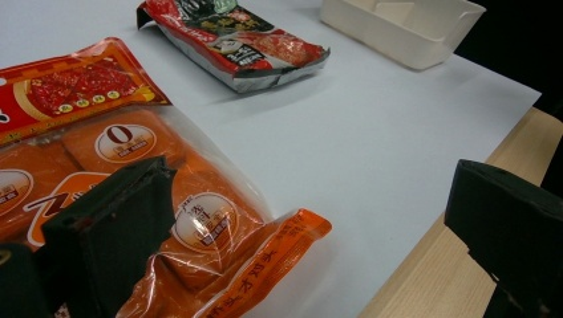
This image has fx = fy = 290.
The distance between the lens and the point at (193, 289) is 0.132 m.
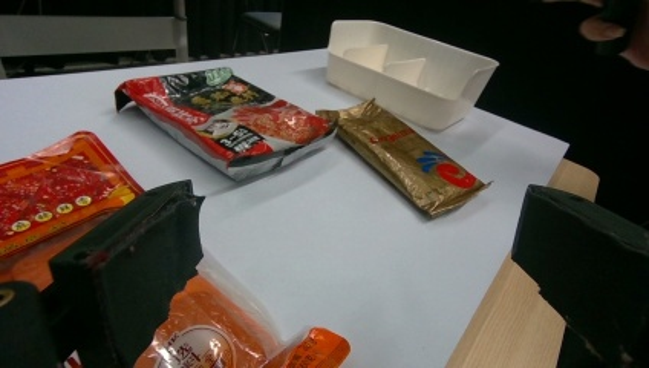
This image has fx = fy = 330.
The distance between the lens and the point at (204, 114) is 0.336 m.
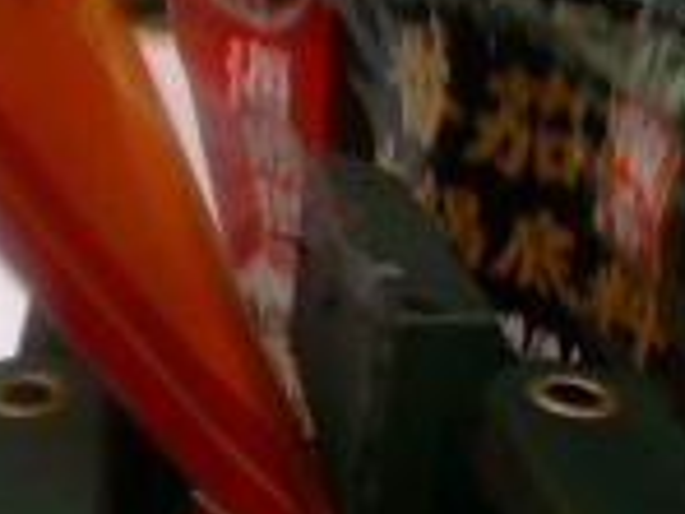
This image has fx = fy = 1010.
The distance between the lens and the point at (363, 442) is 0.082 m.
